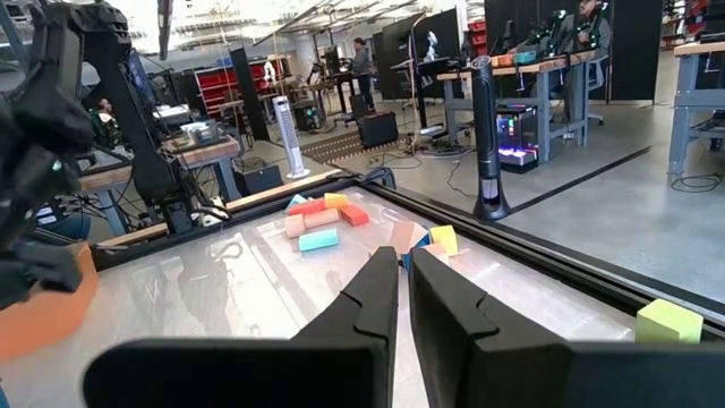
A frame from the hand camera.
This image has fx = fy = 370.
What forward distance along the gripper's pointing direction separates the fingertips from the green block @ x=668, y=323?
The green block @ x=668, y=323 is 12.8cm ahead.

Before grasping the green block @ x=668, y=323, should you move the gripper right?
Yes.

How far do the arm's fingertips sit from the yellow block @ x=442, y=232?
37.8cm.

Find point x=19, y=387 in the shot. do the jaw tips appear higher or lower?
The jaw tips are higher in the shot.

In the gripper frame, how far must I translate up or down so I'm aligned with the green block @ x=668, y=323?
Nudge it 12.5cm down.

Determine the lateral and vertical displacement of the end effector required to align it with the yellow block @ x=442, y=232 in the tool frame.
Shift 9.3cm right and 14.8cm down.

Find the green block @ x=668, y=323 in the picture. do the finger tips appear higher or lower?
In the picture, the finger tips appear higher than the green block @ x=668, y=323.

